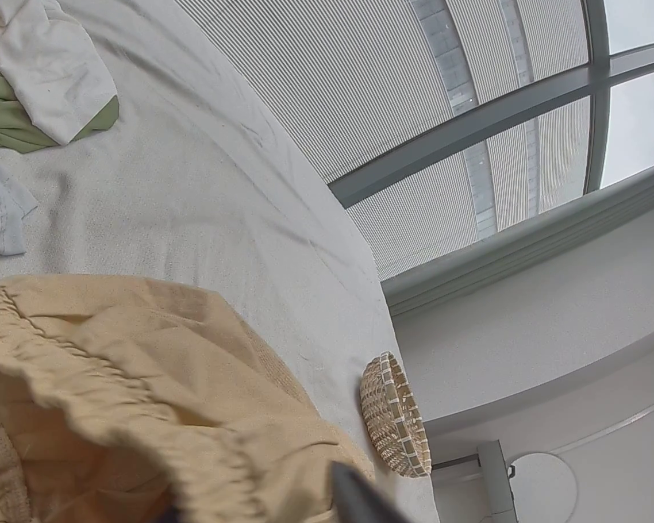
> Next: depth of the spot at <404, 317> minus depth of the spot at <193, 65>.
Roughly 1463 mm.
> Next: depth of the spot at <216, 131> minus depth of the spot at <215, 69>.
Roughly -189 mm.
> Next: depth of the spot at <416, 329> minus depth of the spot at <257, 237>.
Roughly 1566 mm.
